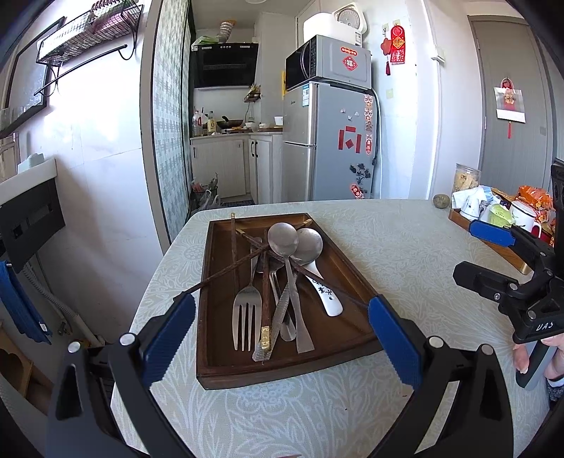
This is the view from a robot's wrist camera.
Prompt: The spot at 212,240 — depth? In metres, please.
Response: About 0.310 meters

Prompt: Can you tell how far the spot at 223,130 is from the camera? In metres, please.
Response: About 2.072 meters

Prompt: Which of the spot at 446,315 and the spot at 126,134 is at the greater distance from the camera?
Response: The spot at 126,134

